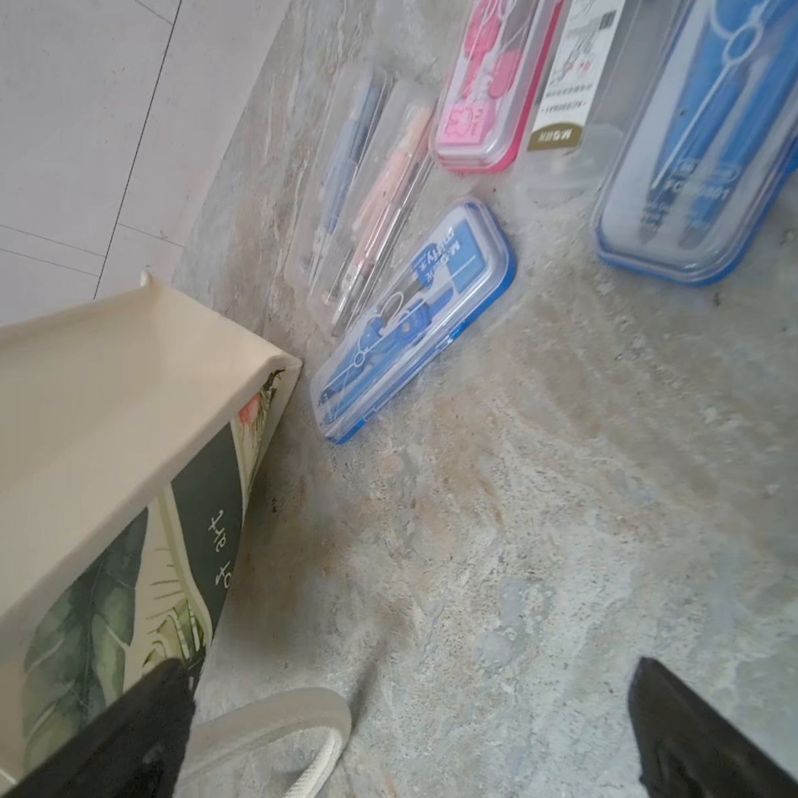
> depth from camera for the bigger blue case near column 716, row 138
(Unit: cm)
13.7
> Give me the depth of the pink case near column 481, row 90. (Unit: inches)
8.1
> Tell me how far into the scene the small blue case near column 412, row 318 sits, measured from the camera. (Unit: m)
0.234
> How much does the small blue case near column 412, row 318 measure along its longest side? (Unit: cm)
15.4
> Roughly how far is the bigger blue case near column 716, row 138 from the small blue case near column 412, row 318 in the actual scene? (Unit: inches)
5.4
